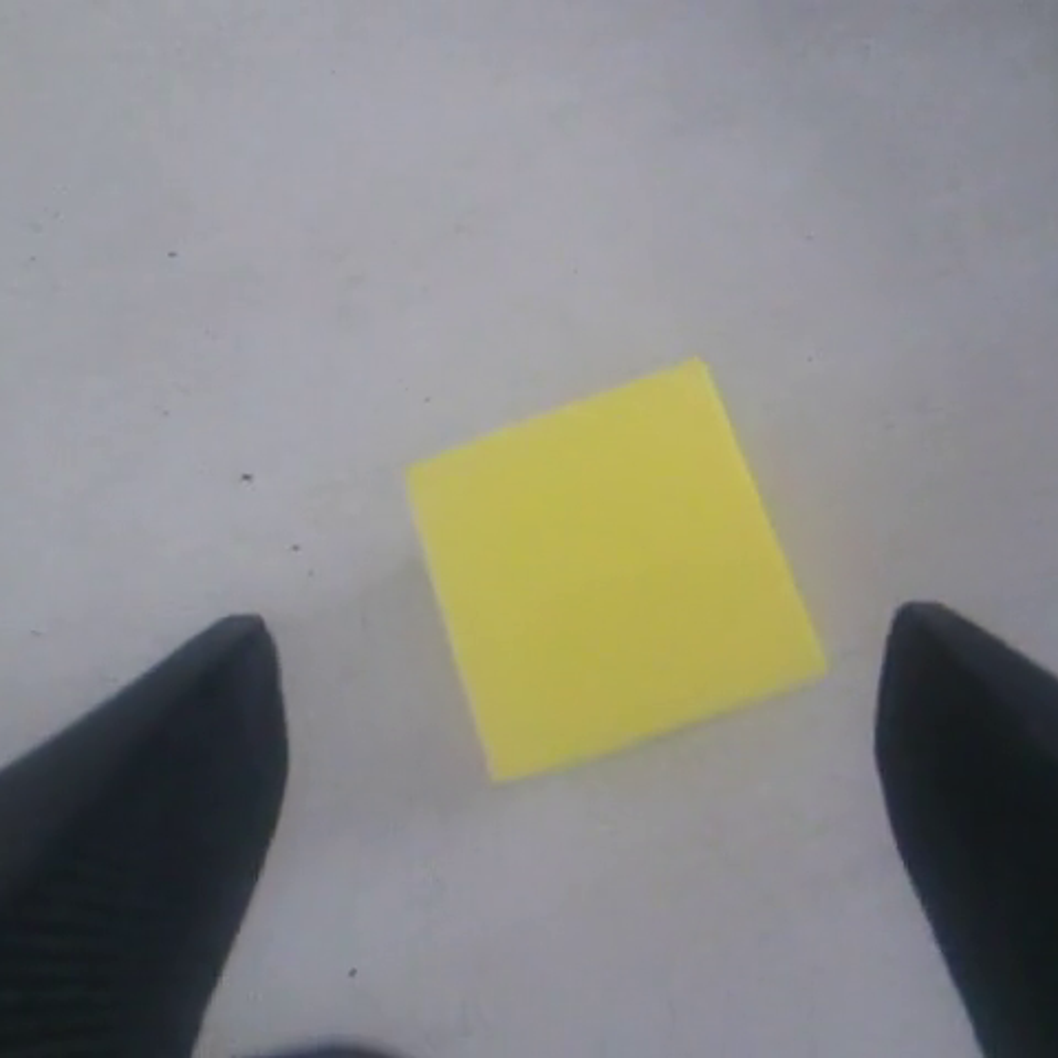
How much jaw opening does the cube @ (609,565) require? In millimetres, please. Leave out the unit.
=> 61
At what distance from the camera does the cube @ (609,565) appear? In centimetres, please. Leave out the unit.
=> 18.7
